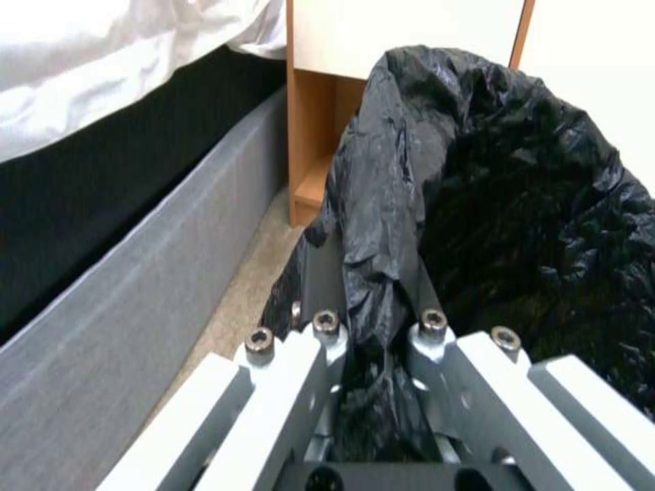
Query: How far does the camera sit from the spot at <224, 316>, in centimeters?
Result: approx. 60.5 cm
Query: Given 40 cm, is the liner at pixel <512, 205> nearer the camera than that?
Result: yes
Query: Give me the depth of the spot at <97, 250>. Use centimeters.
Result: approx. 40.1 cm
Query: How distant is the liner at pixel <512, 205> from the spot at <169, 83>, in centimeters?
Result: approx. 44.7 cm
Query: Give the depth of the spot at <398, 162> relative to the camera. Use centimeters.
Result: approx. 11.6 cm
